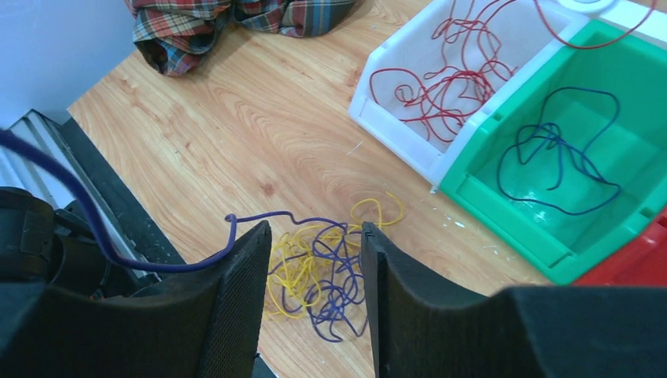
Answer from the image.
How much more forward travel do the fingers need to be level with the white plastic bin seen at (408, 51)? 23.3 cm
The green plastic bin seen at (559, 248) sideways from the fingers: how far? 17.4 cm to the right
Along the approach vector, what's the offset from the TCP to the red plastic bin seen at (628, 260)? 2.3 cm
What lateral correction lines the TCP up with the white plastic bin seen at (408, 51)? 8.2 cm to the right
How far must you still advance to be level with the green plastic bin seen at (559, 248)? 4.4 cm
